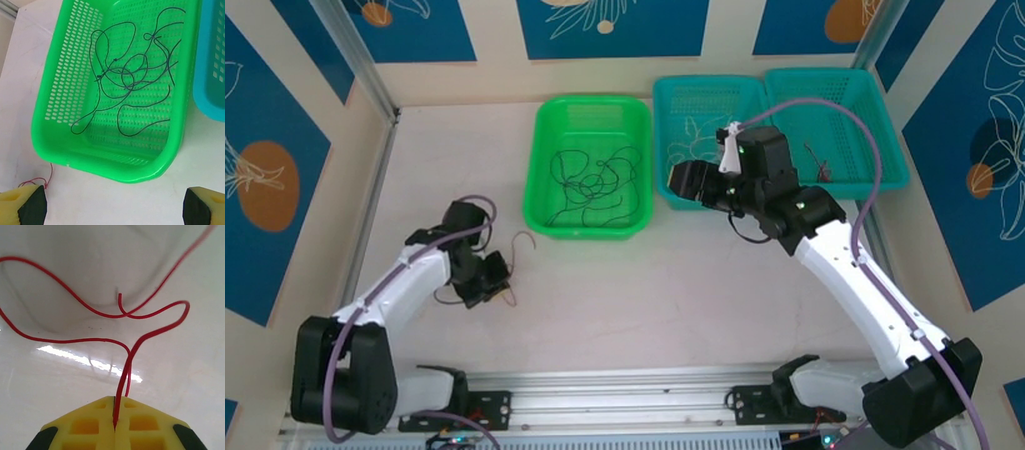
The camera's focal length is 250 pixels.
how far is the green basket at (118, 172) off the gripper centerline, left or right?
right 6mm
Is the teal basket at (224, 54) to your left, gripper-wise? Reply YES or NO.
NO
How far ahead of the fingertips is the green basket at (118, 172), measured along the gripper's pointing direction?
157mm
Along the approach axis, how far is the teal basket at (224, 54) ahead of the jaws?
206mm
